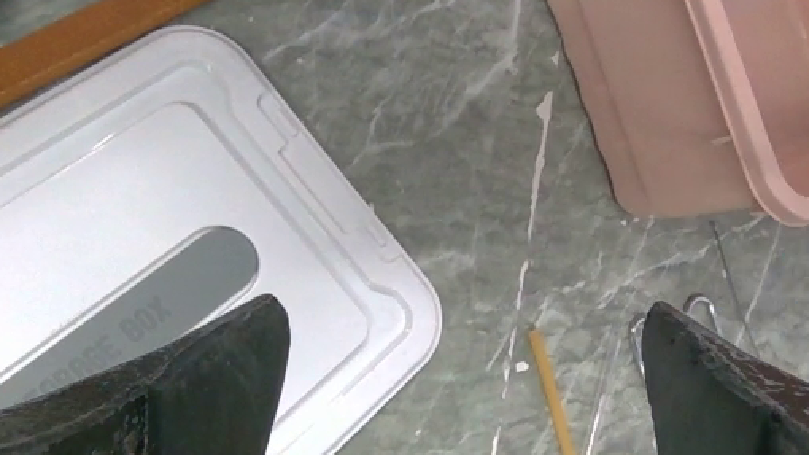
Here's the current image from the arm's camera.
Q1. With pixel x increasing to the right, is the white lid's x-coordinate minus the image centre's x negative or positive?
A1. negative

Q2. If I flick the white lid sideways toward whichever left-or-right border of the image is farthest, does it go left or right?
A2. right

